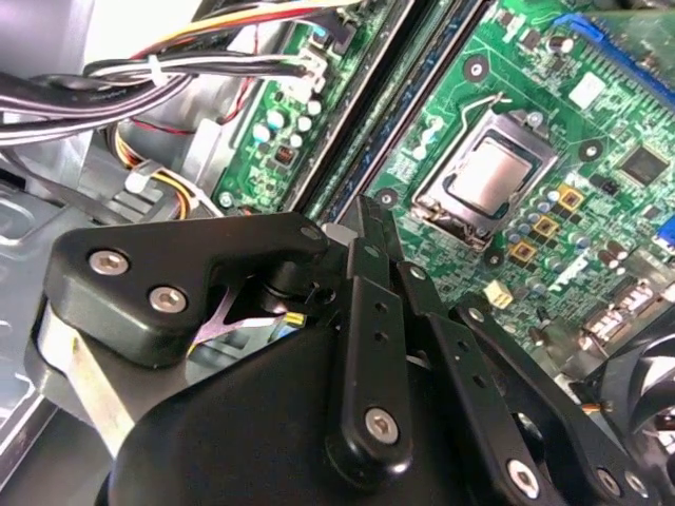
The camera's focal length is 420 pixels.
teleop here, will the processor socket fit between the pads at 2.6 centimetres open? No
